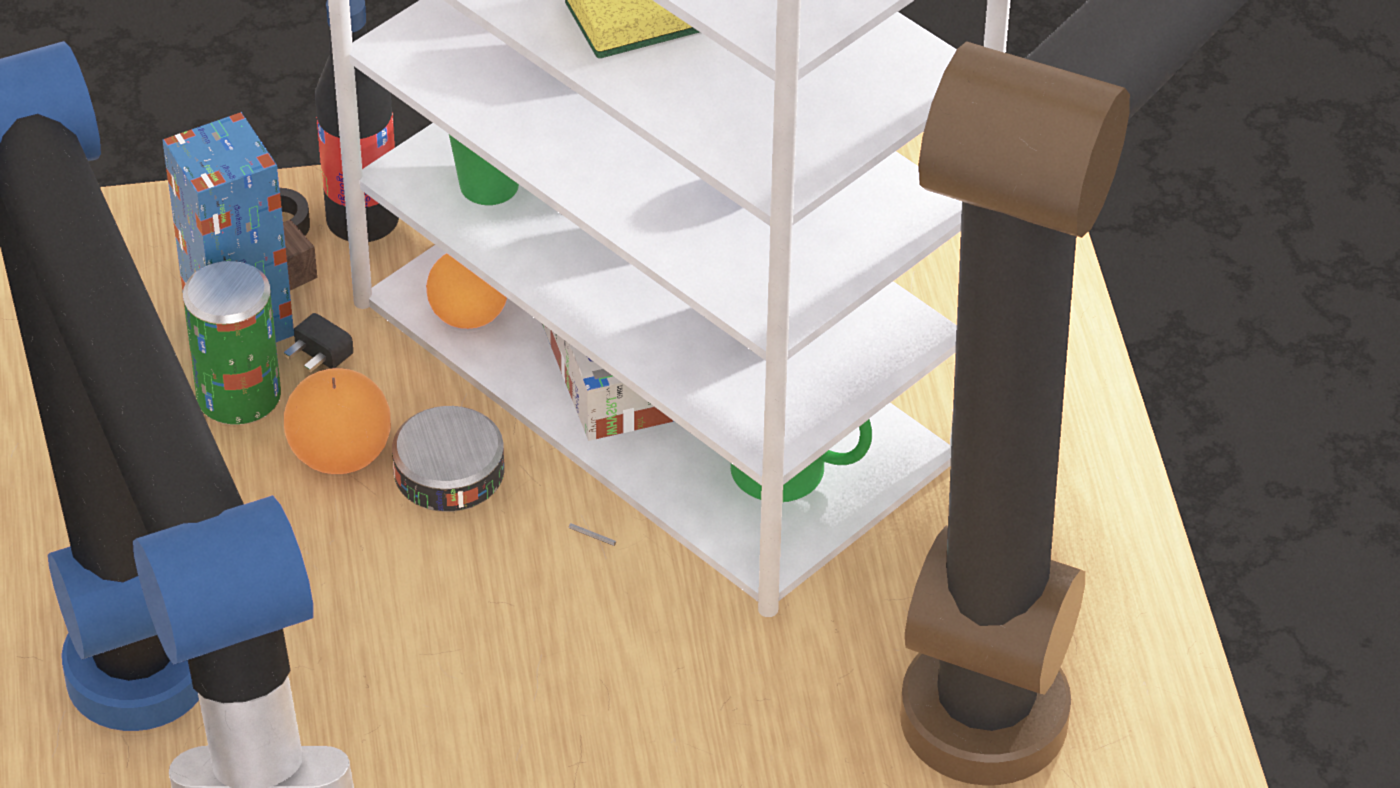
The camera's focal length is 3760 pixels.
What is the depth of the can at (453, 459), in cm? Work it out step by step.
Real span ≈ 8.4 cm
Opposite edges: (392, 459), (503, 459)
Span in pixels = 503 - 392 = 111 px
Distance from the camera = focal length · real span / span in pixels = 3760 · 8.4 / 111 = 284.5 cm
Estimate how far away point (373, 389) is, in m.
2.86
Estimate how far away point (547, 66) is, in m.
2.62
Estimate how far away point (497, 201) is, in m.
2.89
